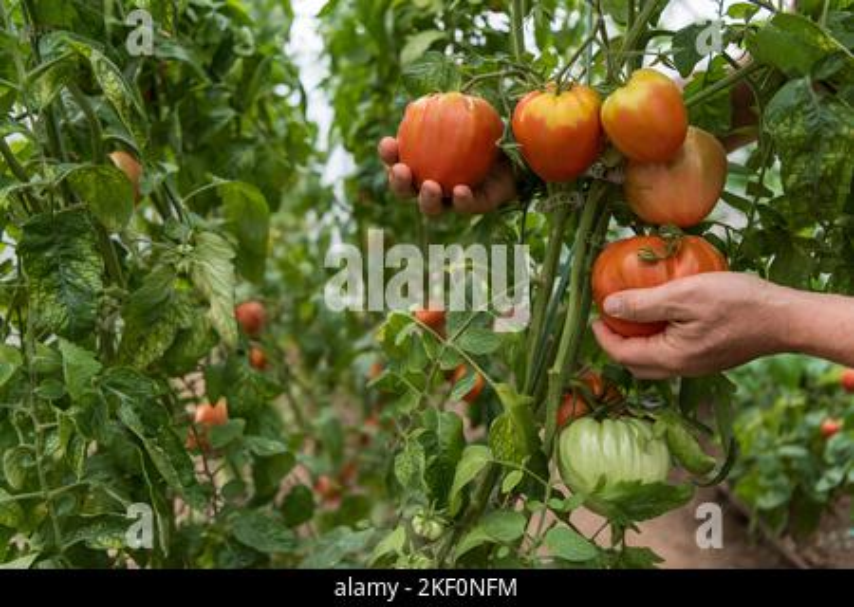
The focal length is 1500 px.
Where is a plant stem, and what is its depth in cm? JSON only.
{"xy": [572, 312], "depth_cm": 124.9}
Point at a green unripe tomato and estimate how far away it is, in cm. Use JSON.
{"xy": [610, 456], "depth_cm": 120.3}
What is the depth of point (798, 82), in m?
1.134
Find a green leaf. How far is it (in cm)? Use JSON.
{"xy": [63, 272], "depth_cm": 122.3}
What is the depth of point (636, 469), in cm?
120.7
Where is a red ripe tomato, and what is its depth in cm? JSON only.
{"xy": [648, 272], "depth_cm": 119.0}
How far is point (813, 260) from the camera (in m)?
1.313
